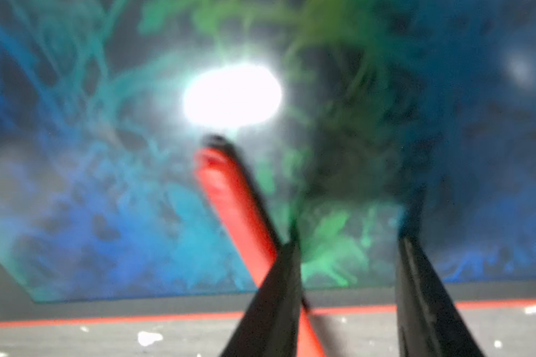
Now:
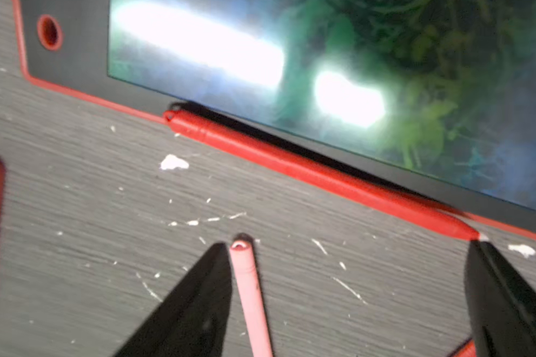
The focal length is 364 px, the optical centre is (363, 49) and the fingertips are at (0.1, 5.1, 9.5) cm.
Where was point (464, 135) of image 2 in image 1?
[380, 237]
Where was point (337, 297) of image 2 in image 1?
out of view
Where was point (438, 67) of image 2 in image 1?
[298, 189]
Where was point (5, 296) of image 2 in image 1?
out of view
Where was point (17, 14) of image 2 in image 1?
out of view
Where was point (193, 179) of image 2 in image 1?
[173, 344]
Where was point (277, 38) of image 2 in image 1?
[132, 225]
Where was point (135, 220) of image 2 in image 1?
out of view
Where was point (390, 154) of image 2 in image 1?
[317, 280]
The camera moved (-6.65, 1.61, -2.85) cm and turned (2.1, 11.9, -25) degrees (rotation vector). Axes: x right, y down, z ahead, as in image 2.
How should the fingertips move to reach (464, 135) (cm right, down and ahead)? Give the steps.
Same point in image 1: (380, 237)
Lens distortion: small
Corrected for the turn = (380, 237) rotated by (-2.1, -11.9, 25) degrees = (216, 233)
Shift in x = 216 - 464 = -248 px
Pixels from centre = 216 - 363 = -147 px
Depth = (focal length * move right - pixels from centre * move ahead) / shift = (364 * (-6.65) - (-147) * (-2.85)) / (-248) = (-2420.6 - 418.95) / (-248) = -2839.55 / (-248) = 11.4 cm
Right of the camera ~ 3.2 cm
Down from the camera ~ 2.5 cm
From the fingertips = (right, down, depth) - fingertips = (3.2, 2.5, 11.4) - (0.1, 5.1, 9.5) = (3.1, -2.6, 1.9) cm
Between the fingers? no
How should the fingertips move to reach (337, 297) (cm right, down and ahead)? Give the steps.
Same point in image 1: out of view, so can't triangulate
Depth by eye ~ 15.8 cm
Right of the camera ~ -1.1 cm
Down from the camera ~ 10.1 cm
From the fingertips = (right, down, depth) - fingertips = (-1.1, 10.1, 15.8) - (0.1, 5.1, 9.5) = (-1.2, 5.0, 6.3) cm
Between the fingers? no
